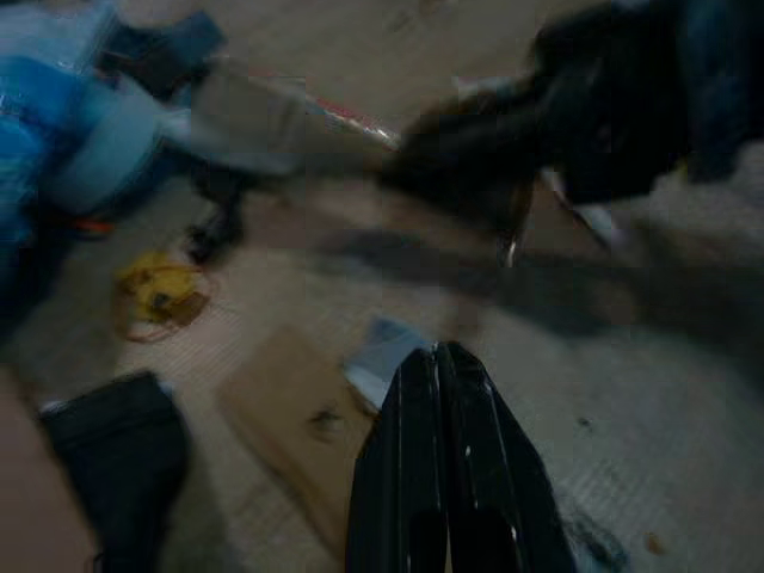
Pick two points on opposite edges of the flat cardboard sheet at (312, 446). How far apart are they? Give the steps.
Actual span ≈ 3.9 cm
Edge pixels: (275, 475), (364, 408)
Span in pixels = √((364 − 275)² + (475 − 408)²) = 111 px
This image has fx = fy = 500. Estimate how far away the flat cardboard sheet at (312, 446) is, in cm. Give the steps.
Distance = focal length × actual span / span in pixels = 500 × 3.9 / 111 = 17.6 cm
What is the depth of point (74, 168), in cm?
23.9
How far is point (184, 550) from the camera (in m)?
0.17
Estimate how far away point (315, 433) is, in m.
0.18
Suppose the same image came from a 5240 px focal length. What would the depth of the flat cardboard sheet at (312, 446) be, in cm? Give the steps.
Distance = focal length × actual span / span in pixels = 5240 × 3.9 / 111 = 184.1 cm
